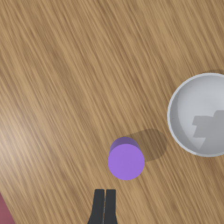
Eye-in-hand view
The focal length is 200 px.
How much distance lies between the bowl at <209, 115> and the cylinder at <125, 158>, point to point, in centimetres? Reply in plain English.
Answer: The cylinder at <125, 158> lies at a distance from the bowl at <209, 115> of about 12.5 centimetres.
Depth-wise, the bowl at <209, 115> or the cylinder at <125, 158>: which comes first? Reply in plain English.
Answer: Measured from the camera, the closer of the bowl at <209, 115> and the cylinder at <125, 158> is the cylinder.
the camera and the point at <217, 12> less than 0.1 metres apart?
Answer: Nope
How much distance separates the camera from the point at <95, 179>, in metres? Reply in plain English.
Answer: The point at <95, 179> appears at a camera distance of 0.267 metres.
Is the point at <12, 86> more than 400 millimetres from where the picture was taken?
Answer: Nope
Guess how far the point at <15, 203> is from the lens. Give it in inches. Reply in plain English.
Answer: The depth of the point at <15, 203> is 10.7 inches.
